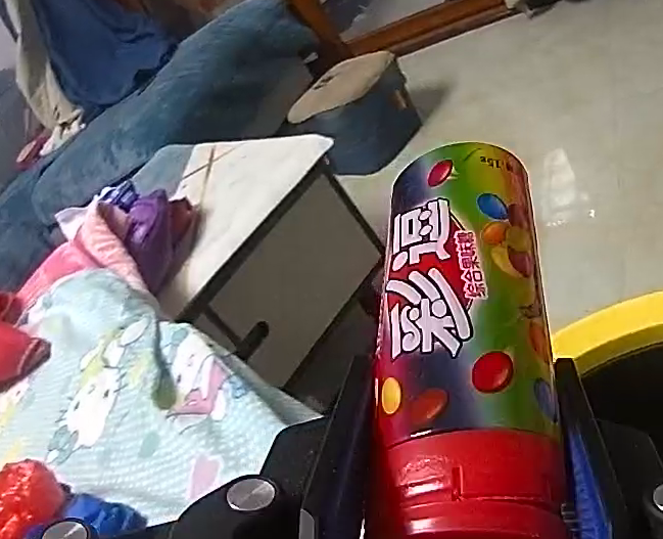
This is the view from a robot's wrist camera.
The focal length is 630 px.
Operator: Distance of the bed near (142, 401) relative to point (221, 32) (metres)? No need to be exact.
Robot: 2.0
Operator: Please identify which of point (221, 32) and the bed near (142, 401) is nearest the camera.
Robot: bed near (142, 401)
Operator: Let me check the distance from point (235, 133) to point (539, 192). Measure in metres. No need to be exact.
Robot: 1.1
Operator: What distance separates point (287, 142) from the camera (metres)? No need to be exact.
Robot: 1.0
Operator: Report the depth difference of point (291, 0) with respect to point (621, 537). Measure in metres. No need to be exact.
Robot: 2.4
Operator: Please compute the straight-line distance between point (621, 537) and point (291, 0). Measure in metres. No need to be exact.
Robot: 2.7
